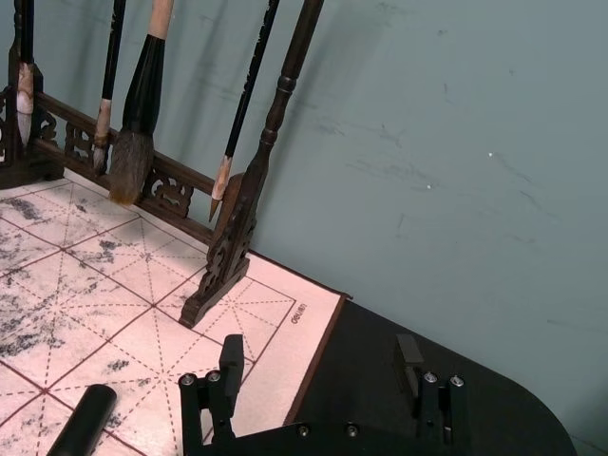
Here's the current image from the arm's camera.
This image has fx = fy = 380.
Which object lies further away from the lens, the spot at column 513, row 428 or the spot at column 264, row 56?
the spot at column 264, row 56
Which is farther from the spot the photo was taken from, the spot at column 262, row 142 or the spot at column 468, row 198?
the spot at column 468, row 198
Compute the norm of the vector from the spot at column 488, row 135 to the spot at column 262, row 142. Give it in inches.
8.5 in
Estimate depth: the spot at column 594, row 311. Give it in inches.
14.8 in
